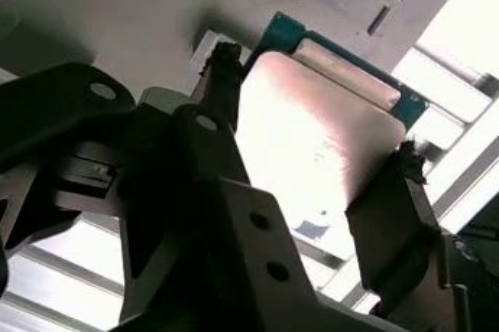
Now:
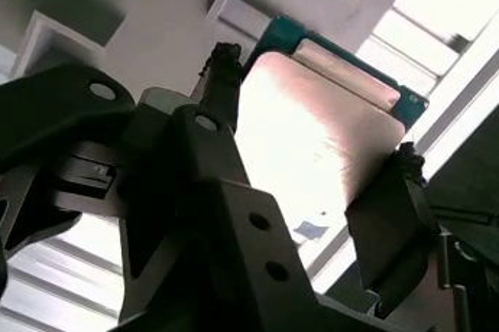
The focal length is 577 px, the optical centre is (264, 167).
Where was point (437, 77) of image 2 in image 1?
[465, 124]
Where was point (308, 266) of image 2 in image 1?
hidden
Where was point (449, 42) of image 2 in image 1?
[478, 83]
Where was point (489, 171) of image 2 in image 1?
hidden
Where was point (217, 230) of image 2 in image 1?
on the gripper
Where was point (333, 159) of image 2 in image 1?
moved
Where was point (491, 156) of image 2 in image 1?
out of view
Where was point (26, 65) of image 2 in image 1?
out of view
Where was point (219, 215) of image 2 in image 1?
on the gripper
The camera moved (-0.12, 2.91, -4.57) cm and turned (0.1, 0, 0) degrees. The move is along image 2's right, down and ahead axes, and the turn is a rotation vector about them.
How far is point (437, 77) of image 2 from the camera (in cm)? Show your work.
In image 1: (465, 124)
Lens distortion: small
With the camera's turn undone = (465, 124) rotated by (-0.1, 0, 0) degrees = (465, 125)
Shift in y = 125 − 77 = 48 px
Pixels from centre = 125 − 167 = -42 px
Depth = (focal length × move down − pixels from centre × move ahead) ÷ shift = (577 × 2.91 − (-42) × (-4.57)) ÷ 48 = (1679.07 − 191.94) ÷ 48 = 1487.13 ÷ 48 = 31.0 cm
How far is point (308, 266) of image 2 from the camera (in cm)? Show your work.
In image 1: hidden, so can't triangulate
Depth ≈ 37.6 cm
